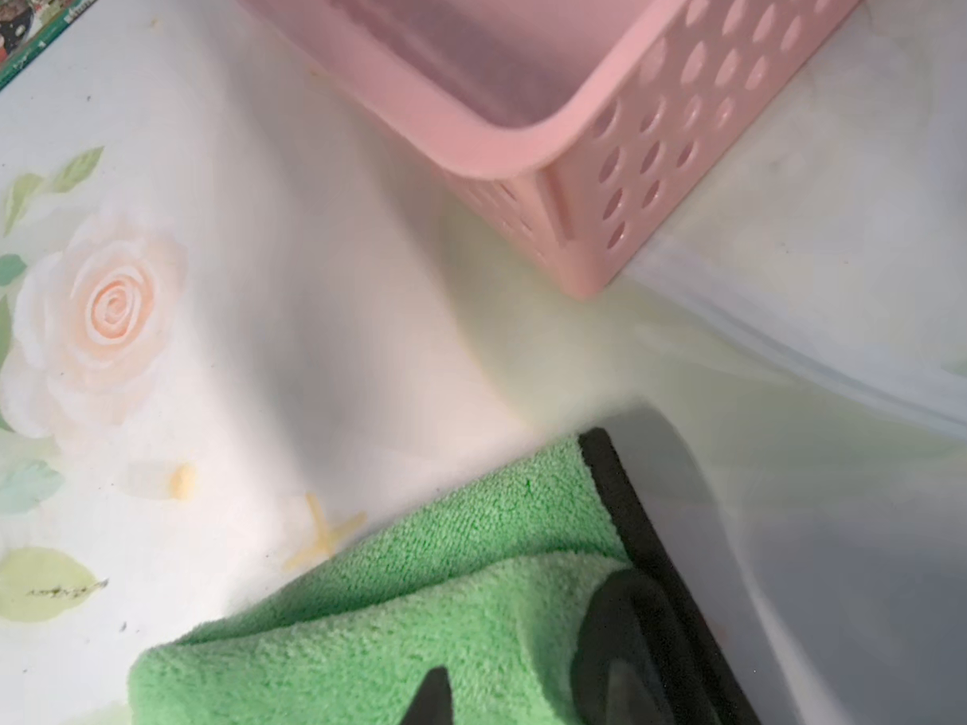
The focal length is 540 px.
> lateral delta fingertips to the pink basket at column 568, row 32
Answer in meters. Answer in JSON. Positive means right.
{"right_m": 0.019}
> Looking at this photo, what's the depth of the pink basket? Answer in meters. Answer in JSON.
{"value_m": 0.197}
